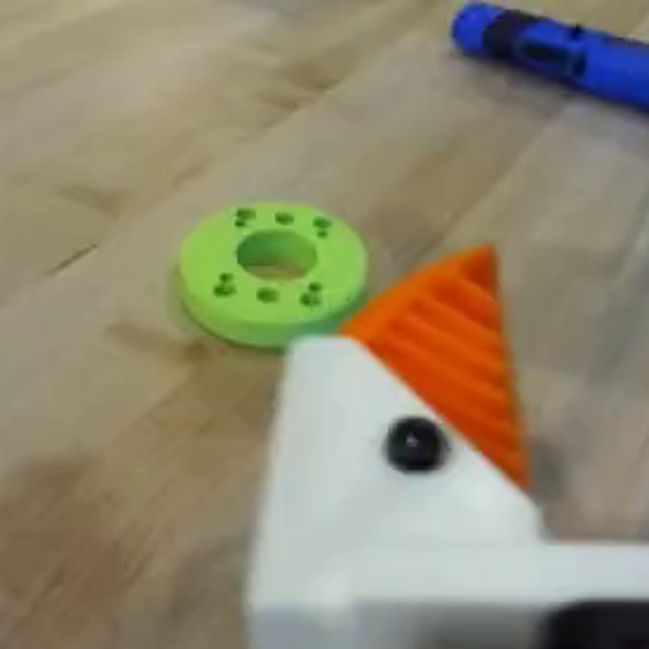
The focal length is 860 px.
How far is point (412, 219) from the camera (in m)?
0.47
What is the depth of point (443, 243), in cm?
46.4
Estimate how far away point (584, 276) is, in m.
0.46
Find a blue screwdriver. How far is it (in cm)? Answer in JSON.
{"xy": [591, 57], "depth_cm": 60.4}
